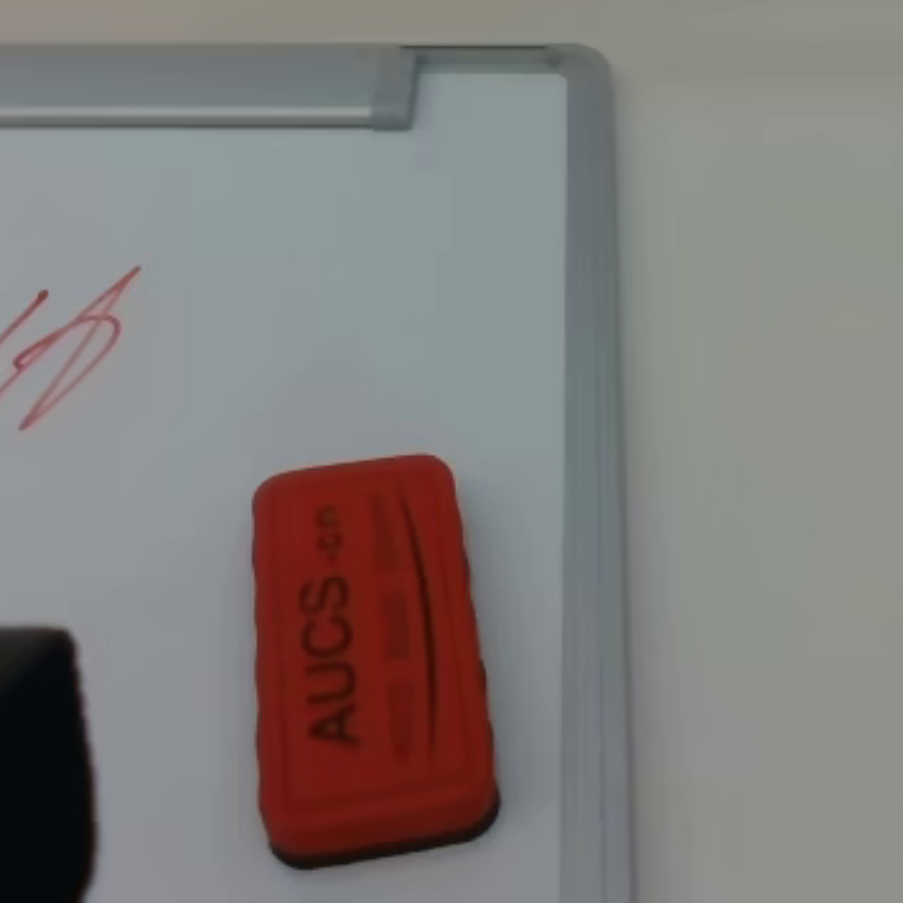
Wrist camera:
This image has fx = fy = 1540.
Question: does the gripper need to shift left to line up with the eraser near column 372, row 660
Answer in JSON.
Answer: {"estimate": true}

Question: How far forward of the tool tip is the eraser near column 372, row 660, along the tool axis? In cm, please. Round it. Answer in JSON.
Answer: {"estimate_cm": 22}

